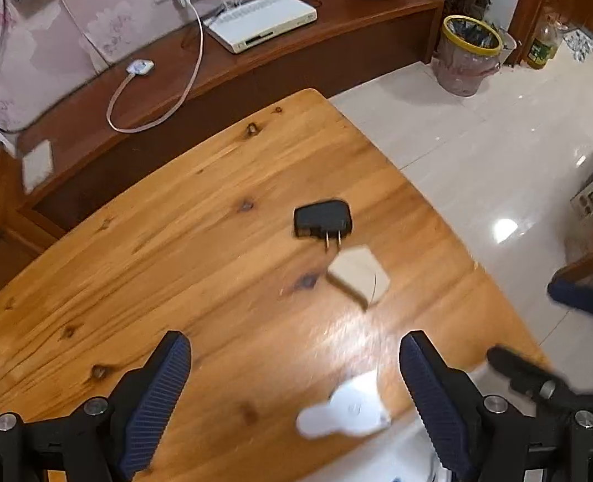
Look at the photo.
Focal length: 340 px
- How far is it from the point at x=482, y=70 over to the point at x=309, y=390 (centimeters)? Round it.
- ~133 cm
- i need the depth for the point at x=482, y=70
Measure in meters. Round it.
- ~1.07 m
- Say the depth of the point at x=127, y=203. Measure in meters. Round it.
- ~0.39 m
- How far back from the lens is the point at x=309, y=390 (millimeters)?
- ~293 mm
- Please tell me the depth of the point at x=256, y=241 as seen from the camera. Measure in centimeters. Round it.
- ~36 cm
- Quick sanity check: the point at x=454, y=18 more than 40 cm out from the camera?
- yes
